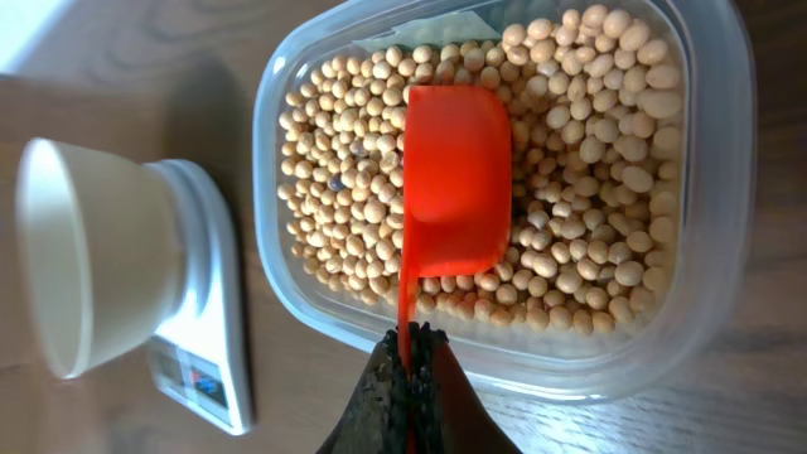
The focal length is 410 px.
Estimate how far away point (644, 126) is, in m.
0.10
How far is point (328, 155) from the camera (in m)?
0.17
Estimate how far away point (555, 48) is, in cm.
12.0
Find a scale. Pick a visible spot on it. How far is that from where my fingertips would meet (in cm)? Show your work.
Where the fingertips would meet: pixel (398, 375), depth ≈ 9.5 cm
Scale: pixel (197, 361), depth ≈ 33.6 cm
Ahead = object depth - fingertip depth = 33.6 - 9.5 = 24.1 cm
Right of the fingertips ≈ -16.7 cm
Down from the fingertips ≈ 7.8 cm
Total distance = sqrt(ahead^2 + right^2 + down^2) = sqrt(24.1^2 + (-16.7)^2 + 7.8^2) = 30.3 cm
